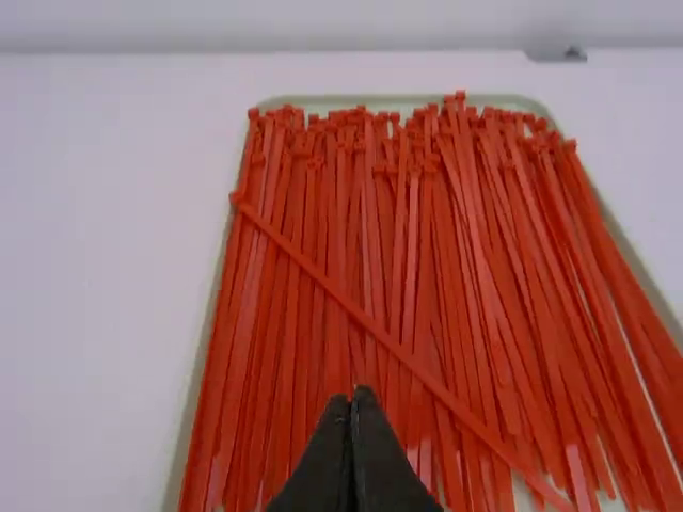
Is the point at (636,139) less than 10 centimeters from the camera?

no

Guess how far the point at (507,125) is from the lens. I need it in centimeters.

35.4 centimeters

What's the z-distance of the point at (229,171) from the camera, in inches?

12.5 inches

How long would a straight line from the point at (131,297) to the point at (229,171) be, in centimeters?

12.2 centimeters

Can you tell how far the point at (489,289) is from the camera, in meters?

0.240 meters

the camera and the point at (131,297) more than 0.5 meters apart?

no

